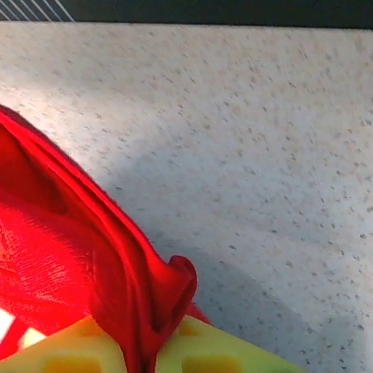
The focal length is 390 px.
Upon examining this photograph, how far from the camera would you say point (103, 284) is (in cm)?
7.4

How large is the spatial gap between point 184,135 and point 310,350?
0.594 ft

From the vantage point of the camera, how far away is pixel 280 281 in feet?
0.866

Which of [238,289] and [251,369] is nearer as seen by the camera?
[251,369]

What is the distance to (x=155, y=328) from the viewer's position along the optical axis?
0.077 m

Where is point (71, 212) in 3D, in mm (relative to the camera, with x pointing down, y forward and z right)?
(6, 89, -27)

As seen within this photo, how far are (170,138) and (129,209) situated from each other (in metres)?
0.070

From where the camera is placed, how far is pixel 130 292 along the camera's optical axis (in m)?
0.072

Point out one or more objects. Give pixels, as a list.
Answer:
- t-shirt [7,225]

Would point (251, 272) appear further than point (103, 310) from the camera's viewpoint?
Yes

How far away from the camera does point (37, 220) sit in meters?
0.085

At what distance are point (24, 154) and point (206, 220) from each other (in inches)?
8.20

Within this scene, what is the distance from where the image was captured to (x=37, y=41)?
431 millimetres

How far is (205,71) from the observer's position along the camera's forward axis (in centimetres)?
33.8

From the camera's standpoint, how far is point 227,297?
27.1 cm

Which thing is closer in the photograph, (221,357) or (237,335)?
(221,357)

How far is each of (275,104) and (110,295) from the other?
10.27 inches

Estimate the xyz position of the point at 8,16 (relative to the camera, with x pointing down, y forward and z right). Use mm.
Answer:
(-212, 454, -221)
